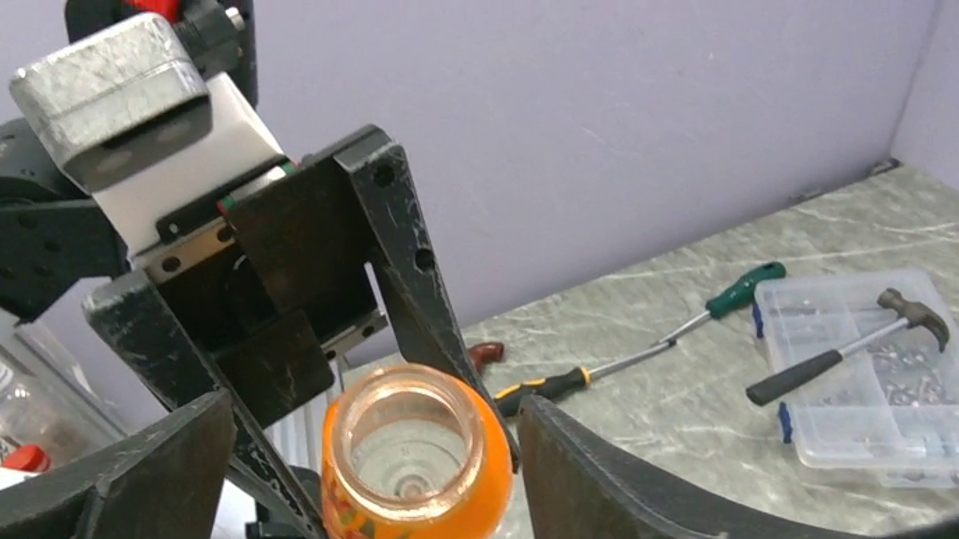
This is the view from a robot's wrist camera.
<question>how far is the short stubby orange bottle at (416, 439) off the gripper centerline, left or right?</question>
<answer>right 11 mm</answer>
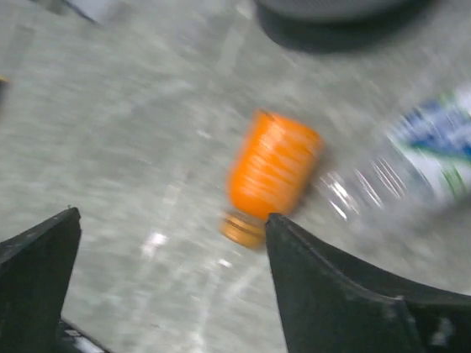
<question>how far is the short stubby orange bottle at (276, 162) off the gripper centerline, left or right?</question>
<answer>right 84 mm</answer>
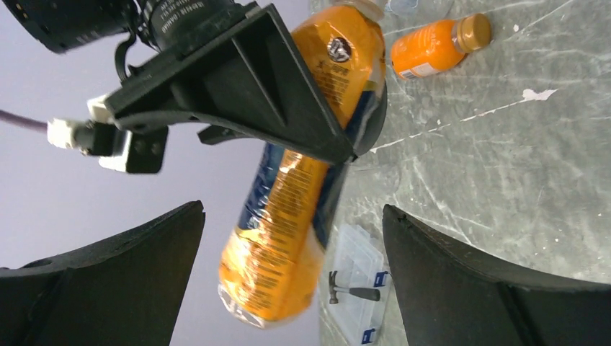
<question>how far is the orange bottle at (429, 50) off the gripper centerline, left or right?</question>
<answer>right 164 mm</answer>
